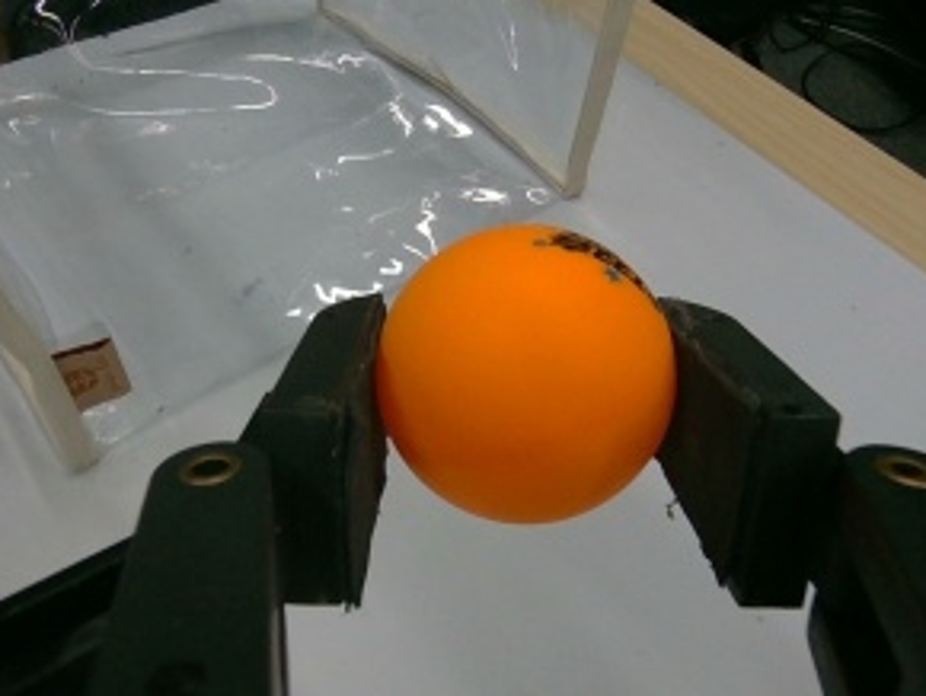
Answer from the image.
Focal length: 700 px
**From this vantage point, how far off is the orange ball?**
about 2.6 in

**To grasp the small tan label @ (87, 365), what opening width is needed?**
about 0.7 in

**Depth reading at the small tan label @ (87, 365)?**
about 8.4 in

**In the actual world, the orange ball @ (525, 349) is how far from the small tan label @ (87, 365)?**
about 7.5 in

